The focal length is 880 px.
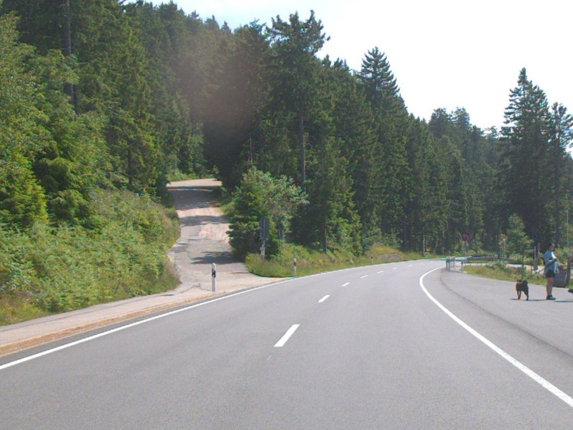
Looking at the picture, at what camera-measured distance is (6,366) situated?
38.9 feet

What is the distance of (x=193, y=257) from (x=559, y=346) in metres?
47.8

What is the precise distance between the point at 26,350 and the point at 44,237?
14294 millimetres

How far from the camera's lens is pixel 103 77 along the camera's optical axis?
6866 cm

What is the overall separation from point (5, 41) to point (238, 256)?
129 ft

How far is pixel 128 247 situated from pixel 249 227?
2388 cm

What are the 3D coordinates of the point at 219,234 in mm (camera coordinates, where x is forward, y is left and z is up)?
(72875, 5460, -1519)

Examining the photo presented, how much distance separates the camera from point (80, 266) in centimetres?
2611

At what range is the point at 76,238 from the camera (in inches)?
1223

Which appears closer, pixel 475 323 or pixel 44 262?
pixel 475 323

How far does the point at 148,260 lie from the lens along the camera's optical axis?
115 ft

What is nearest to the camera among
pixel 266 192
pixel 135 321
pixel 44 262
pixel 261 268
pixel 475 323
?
pixel 475 323

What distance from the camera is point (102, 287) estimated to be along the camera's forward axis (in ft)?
91.3

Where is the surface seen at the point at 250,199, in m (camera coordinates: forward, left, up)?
(59.28, 2.40, 0.97)

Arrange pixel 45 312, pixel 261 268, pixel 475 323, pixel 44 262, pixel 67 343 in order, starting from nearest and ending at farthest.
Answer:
pixel 67 343 < pixel 475 323 < pixel 45 312 < pixel 44 262 < pixel 261 268

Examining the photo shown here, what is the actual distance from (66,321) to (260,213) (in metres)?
40.6

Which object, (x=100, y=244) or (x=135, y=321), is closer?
(x=135, y=321)

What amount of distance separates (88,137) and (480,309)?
59.5 feet

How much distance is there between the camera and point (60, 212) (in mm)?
31434

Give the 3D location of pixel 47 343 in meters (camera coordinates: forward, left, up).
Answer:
(14.56, 3.88, -2.00)

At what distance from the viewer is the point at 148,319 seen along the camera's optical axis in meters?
19.7

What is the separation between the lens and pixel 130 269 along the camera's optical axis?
33941 millimetres
